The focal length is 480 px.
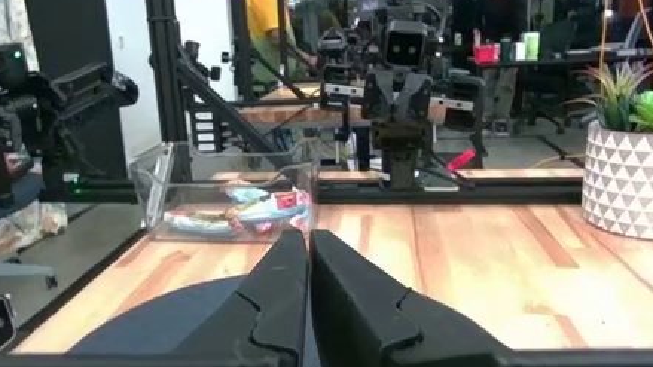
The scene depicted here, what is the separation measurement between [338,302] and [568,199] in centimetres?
74.8

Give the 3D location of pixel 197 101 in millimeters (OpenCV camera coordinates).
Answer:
(-222, -140, 807)

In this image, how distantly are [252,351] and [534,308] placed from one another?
0.472 m

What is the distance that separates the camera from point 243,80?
6.779 ft

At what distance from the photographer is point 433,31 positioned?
59.3 centimetres

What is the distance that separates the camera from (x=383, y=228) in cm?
67.7

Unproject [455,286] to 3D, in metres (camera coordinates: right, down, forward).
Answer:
(0.131, 0.105, 0.520)

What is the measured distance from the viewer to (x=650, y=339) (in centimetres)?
43.0

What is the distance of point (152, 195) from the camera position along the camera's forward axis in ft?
2.223

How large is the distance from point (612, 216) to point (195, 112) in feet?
2.018

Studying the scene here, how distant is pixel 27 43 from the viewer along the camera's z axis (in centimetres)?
279.3

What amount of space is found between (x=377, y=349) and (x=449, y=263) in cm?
52.5

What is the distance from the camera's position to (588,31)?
13.897 ft

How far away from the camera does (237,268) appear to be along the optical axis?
56.5 cm

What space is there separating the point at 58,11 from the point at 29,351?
3223 millimetres

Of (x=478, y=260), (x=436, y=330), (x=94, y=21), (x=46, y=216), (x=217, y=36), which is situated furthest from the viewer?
(x=217, y=36)

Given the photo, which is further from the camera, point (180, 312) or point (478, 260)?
point (478, 260)

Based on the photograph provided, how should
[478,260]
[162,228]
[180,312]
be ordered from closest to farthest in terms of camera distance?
[180,312], [478,260], [162,228]

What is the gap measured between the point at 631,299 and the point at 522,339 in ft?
0.442

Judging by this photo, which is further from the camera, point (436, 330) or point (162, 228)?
point (162, 228)

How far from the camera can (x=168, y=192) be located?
679 millimetres

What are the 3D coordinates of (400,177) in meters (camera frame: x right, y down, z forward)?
(0.111, -0.010, 0.763)

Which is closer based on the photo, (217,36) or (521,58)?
(217,36)
